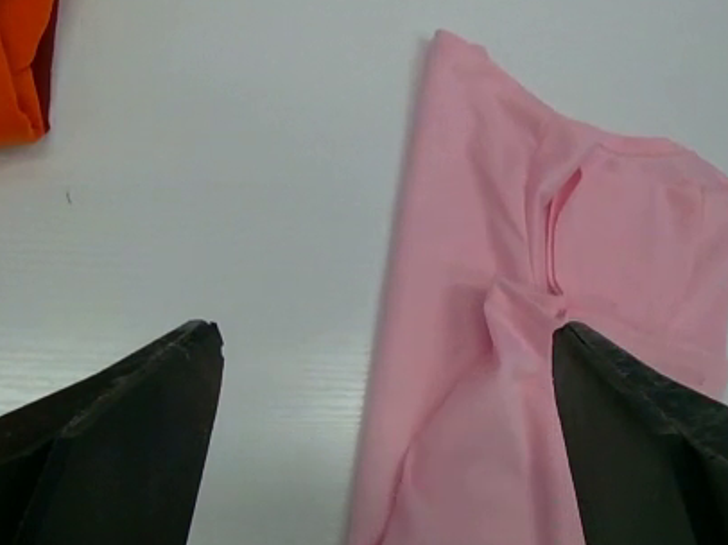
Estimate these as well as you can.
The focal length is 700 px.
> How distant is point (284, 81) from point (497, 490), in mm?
270 mm
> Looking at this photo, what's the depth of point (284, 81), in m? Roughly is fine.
0.42 m
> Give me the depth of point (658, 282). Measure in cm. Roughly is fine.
47 cm
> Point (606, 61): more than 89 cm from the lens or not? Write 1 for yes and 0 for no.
0
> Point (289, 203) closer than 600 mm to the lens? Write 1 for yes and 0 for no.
1
